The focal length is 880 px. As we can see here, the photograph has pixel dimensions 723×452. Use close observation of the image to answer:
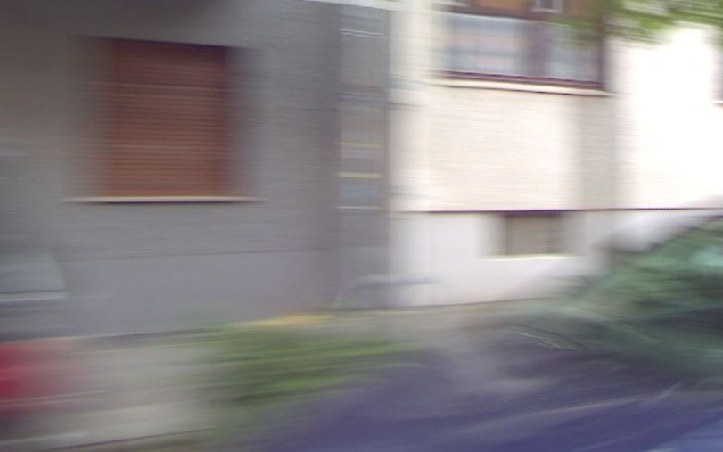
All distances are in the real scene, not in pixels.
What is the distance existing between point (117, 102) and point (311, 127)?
1.62 meters

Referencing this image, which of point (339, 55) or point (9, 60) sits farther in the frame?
point (339, 55)

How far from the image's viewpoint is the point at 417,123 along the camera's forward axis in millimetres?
8494

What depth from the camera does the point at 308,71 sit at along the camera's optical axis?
814cm

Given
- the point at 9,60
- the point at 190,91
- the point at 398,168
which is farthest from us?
the point at 398,168

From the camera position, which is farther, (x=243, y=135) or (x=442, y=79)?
(x=442, y=79)

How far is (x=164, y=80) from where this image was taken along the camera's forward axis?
304 inches

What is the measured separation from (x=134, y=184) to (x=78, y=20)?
1.34m

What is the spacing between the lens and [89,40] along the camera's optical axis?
750cm

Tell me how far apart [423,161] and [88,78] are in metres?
3.00

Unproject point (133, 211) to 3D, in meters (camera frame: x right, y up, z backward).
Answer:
(-1.82, 0.13, -7.61)

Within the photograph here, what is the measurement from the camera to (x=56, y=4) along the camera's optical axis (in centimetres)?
733

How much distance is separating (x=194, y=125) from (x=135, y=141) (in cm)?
48

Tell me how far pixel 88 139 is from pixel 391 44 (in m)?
2.76

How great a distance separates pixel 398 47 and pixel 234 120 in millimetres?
1645

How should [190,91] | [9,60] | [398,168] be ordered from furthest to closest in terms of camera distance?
[398,168] → [190,91] → [9,60]

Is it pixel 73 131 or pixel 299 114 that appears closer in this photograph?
pixel 73 131

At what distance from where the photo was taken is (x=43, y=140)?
7.39 m

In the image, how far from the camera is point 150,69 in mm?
7696

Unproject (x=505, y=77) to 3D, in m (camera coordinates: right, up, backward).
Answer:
(1.50, 1.49, -8.96)

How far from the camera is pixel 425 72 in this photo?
8.47 m

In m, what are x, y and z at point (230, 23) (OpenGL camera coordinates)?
(-1.10, 1.69, -7.80)

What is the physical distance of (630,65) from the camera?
30.7ft
